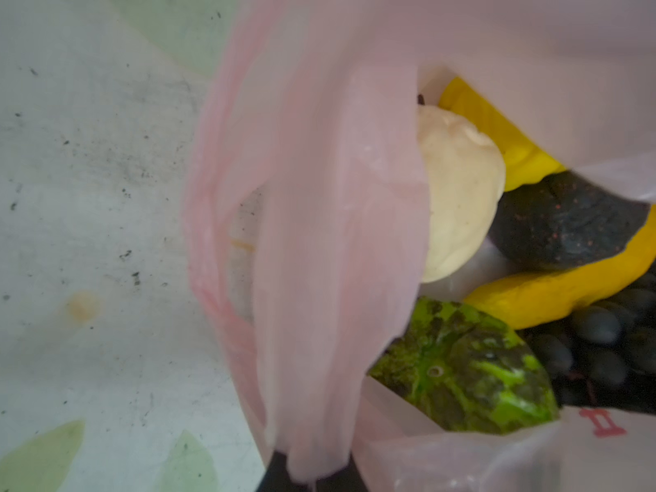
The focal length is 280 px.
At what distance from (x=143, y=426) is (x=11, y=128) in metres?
0.135

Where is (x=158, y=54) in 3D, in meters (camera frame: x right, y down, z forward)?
(-0.083, -0.087, 0.127)

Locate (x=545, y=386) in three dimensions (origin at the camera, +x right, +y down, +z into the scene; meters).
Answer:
(0.085, 0.051, 0.116)

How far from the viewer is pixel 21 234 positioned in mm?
110

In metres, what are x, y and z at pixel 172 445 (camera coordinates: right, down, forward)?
(-0.072, 0.086, 0.126)

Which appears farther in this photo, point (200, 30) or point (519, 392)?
point (200, 30)

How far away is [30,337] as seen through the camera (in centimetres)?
11.1

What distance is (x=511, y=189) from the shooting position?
0.436ft

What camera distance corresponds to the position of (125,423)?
0.396 feet

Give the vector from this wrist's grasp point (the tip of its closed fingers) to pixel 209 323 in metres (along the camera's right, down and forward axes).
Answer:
(-0.051, -0.013, 0.036)

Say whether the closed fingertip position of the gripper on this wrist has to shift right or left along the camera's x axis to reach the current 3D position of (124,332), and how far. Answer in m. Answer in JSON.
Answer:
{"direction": "left", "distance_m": 0.086}

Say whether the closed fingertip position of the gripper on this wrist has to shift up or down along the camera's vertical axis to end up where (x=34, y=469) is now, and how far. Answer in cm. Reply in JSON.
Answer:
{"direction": "down", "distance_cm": 3.9}

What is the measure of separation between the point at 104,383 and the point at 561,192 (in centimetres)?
21.8

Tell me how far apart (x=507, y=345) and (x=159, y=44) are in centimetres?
20.2

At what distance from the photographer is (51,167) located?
114 mm

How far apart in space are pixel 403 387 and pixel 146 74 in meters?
0.178

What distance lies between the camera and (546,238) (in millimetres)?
135

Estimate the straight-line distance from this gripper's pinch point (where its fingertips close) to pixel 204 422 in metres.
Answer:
0.070

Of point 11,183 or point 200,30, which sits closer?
point 11,183

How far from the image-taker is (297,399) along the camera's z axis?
0.083 m

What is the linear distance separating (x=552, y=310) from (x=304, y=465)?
15.6 cm

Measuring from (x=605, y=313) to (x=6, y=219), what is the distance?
285 mm

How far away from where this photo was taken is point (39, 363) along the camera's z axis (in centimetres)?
11.2

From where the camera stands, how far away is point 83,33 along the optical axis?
118 millimetres
